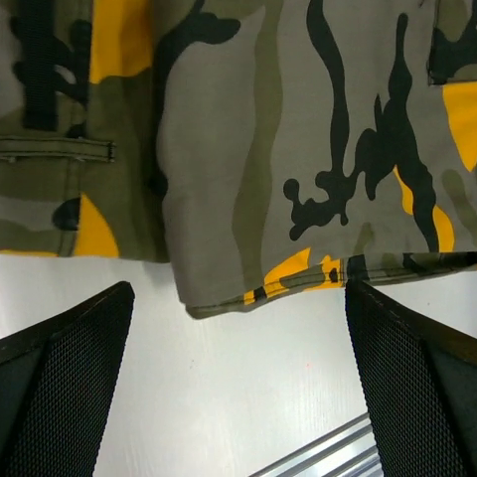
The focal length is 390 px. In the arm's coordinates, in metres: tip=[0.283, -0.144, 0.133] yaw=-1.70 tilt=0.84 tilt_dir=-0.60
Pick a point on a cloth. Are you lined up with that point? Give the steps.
Cloth: pixel (318, 144)
Going straight down, the gripper lands at: (167, 251)
Gap right in the image: about 0.108 m
Gap up in the image: about 0.064 m
Image right, in the arm's axes = (cos(yaw), sin(yaw)) = (cos(-1.70), sin(-1.70)) = (-0.129, -0.992)
Image up, in the arm's axes = (-sin(yaw), cos(yaw)) = (0.992, -0.129)
Move = gap right * image right + gap up * image up = 0.108 * (-0.129, -0.992) + 0.064 * (0.992, -0.129) = (0.050, -0.115) m
Target = tip + move = (0.283, -0.144) + (0.050, -0.115) = (0.333, -0.259) m
Distance to move = sqrt(0.050^2 + (-0.115)^2) = 0.125 m
Lined up (within 0.02 m)? 0.125 >= 0.02, so no
